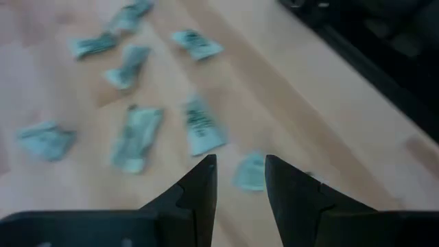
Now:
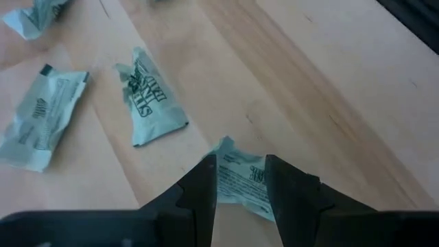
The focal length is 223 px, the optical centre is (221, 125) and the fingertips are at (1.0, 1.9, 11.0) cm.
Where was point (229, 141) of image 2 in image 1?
[255, 152]
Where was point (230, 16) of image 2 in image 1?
[249, 69]
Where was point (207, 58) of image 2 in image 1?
[236, 99]
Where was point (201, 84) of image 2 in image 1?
[234, 116]
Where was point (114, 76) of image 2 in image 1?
[177, 112]
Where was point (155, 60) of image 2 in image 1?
[202, 101]
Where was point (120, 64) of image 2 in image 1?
[181, 104]
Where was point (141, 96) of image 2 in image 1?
[197, 124]
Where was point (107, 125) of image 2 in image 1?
[174, 143]
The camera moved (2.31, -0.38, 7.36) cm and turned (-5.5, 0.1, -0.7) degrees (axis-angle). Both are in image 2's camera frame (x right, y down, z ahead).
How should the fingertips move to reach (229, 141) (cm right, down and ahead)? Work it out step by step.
Match in image 1: (255, 152)
Lens distortion: small
With the camera's turn undone = (255, 152) rotated by (5.5, -0.1, 0.7) degrees = (254, 131)
Parallax in x = 254 - 229 = 25 px
Pixels from centre = 254 - 221 = 33 px
Depth = (focal length * move right - pixels from centre * move ahead) / parallax = (223 * 2.31 - 33 * 7.36) / 25 = (515.13 - 242.88) / 25 = 272.25 / 25 = 10.9 cm
Right of the camera = (x - centre x) * depth / focal length = (229 - 221) * 10.9 / 223 = 0.4 cm
Down from the camera = (y - centre y) * depth / focal length = (141 - 125) * 10.9 / 223 = 0.8 cm
Offset = (right, down, depth) - fingertips = (0.4, 0.8, 10.9) - (1.0, 1.9, 11.0) = (-0.6, -1.1, -0.1) cm
Is that point where the fingertips would close? maybe
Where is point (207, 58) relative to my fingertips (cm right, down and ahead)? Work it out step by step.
Match in image 1: (236, 99)
Lens distortion: small
With the camera's turn undone = (236, 99) rotated by (5.5, -0.1, 0.7) degrees = (236, 77)
Parallax in x = 236 - 207 = 29 px
Pixels from centre = 236 - 221 = 15 px
Depth = (focal length * move right - pixels from centre * move ahead) / parallax = (223 * 2.31 - 15 * 7.36) / 29 = (515.13 - 110.4) / 29 = 404.73 / 29 = 14.0 cm
Right of the camera = (x - centre x) * depth / focal length = (207 - 221) * 14.0 / 223 = -0.9 cm
Down from the camera = (y - centre y) * depth / focal length = (58 - 125) * 14.0 / 223 = -4.2 cm
Offset = (right, down, depth) - fingertips = (-0.9, -4.2, 14.0) - (1.0, 1.9, 11.0) = (-1.9, -6.1, 3.0) cm
Is that point where the fingertips would close? no
